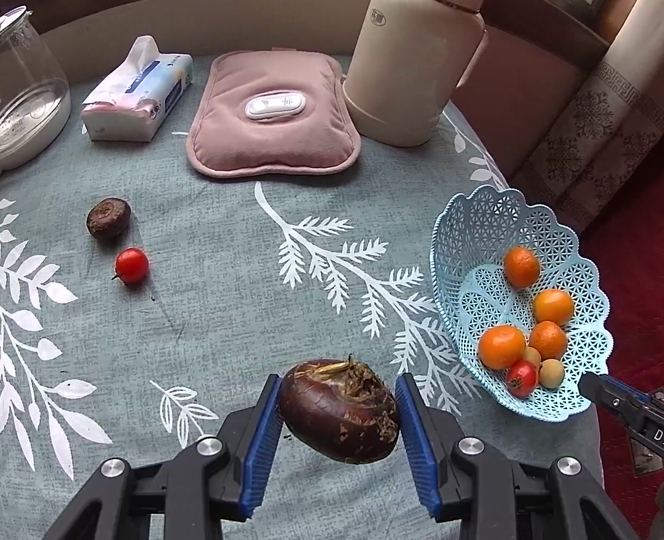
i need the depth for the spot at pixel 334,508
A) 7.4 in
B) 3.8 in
A) 7.4 in
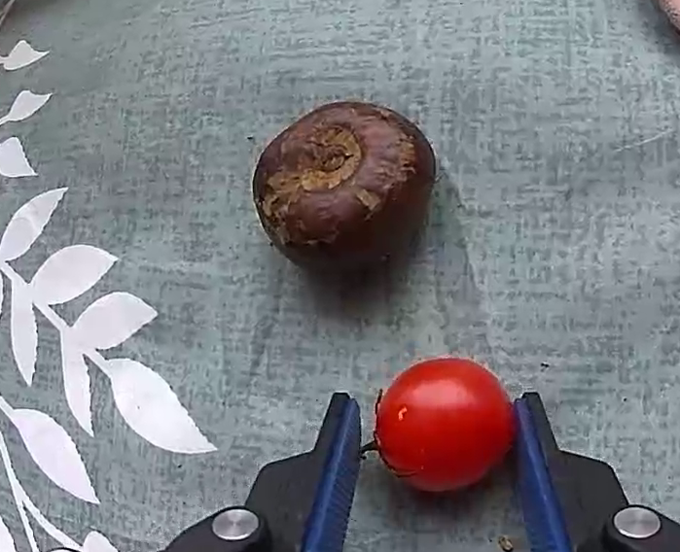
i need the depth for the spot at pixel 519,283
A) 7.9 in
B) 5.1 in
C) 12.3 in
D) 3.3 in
B) 5.1 in
